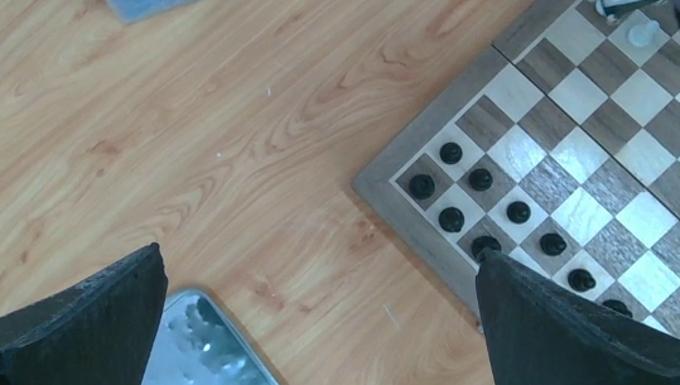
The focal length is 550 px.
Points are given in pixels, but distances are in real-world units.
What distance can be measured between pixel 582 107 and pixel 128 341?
355mm

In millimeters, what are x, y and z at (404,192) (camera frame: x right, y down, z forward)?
(46, 0, 393)

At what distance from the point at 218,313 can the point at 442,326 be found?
17.1 cm

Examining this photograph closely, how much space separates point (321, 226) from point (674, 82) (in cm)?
26.9

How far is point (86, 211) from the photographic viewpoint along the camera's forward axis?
44.5 centimetres

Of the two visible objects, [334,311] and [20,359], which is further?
[334,311]

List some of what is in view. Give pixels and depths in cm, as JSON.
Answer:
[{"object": "board", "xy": [386, 183], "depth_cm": 39.5}]

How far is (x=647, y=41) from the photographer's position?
0.384 m

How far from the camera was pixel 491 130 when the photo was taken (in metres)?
0.391

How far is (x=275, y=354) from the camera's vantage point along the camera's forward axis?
0.418 metres

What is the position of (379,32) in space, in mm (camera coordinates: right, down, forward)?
(30, -126, 432)

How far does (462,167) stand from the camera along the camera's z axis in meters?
0.391

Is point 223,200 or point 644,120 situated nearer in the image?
point 644,120

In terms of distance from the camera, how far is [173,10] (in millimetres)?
452

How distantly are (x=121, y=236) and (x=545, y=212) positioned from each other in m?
0.326

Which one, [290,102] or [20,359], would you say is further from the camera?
[290,102]

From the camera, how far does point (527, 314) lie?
0.113m

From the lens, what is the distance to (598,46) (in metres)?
0.388
